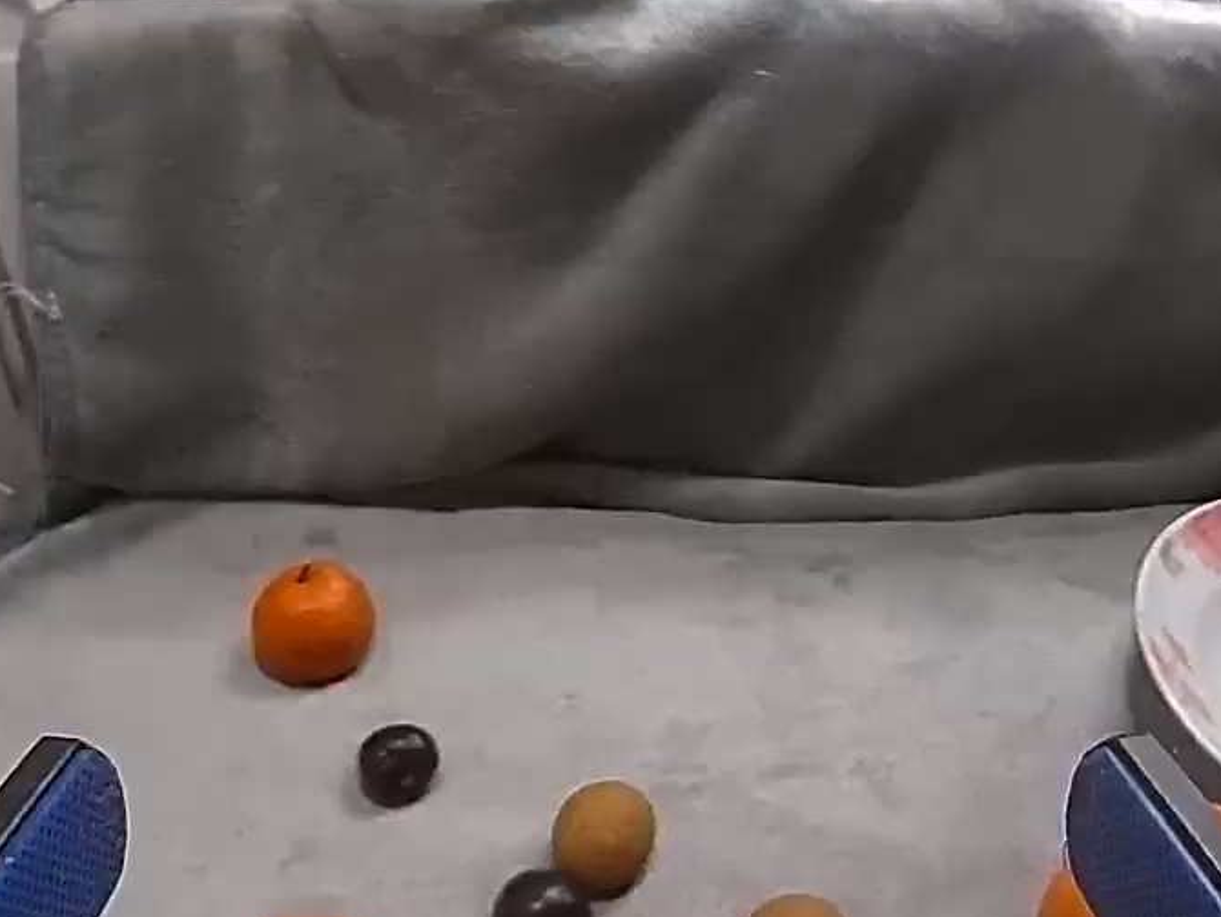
[request] Width of the mandarin located at column 312, row 626 please. Tell me briefly.
[reply] Approximately 4.2 cm.
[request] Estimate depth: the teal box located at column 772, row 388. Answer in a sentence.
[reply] I can't see the teal box here.
